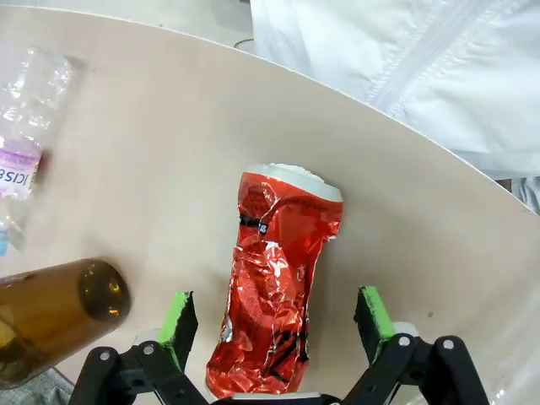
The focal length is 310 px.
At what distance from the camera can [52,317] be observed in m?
0.123

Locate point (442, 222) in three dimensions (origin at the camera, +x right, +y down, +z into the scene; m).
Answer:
(0.106, 0.009, 0.168)

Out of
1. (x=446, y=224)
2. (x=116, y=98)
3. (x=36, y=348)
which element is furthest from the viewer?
(x=116, y=98)

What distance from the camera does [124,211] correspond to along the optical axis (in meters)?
0.193

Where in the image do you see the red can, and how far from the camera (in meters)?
(274,279), 0.141 meters

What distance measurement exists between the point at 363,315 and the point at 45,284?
0.533 ft

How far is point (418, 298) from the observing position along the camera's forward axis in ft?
0.557

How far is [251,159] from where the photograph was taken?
7.17 inches

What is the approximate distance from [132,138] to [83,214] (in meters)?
0.068

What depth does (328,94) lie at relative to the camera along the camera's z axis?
177 mm

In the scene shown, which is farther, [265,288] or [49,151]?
[49,151]

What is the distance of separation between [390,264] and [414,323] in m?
0.044

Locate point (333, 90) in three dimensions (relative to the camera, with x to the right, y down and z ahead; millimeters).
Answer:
(39, -73, 177)

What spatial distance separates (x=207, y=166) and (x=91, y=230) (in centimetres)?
10.2

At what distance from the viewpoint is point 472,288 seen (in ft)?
0.541

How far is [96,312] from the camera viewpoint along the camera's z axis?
0.160 metres

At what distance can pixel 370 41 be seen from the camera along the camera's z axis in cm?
16.6

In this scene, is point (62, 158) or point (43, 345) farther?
point (62, 158)
